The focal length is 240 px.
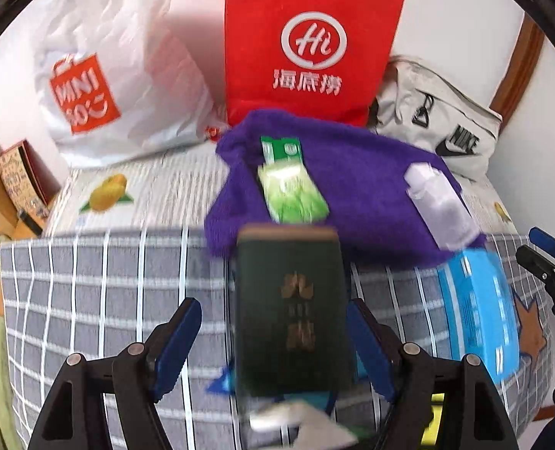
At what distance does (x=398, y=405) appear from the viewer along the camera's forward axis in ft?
0.14

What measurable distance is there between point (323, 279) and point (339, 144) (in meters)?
0.25

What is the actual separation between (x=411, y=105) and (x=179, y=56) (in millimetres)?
357

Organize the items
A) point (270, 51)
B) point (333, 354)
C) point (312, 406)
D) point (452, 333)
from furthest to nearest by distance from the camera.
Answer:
point (270, 51)
point (452, 333)
point (312, 406)
point (333, 354)

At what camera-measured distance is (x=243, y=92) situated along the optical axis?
297 mm

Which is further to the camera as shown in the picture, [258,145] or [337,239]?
[258,145]

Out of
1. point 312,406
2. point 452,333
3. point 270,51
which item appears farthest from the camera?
point 270,51

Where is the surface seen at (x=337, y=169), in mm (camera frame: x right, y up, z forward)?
(82, 76, 309)

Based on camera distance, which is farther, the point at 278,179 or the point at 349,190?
the point at 349,190

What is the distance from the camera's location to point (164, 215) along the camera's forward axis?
0.789 feet

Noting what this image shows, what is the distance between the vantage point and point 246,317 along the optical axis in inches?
5.36

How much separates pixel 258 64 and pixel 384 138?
21.9 centimetres

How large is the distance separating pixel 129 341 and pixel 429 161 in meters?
0.48

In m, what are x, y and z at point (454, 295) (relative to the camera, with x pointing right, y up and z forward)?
(0.200, -0.076, 0.202)

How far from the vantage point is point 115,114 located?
196 mm

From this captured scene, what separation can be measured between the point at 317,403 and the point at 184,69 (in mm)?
382

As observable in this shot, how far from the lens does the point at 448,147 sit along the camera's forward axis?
329 mm

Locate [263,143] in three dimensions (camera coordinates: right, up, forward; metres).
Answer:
(-0.019, 0.112, 0.309)

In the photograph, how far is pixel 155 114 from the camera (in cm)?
22.8

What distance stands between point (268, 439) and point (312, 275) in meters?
0.14

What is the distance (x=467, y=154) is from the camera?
0.34m

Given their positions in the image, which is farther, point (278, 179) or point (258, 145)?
point (258, 145)

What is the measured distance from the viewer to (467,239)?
23.5 cm
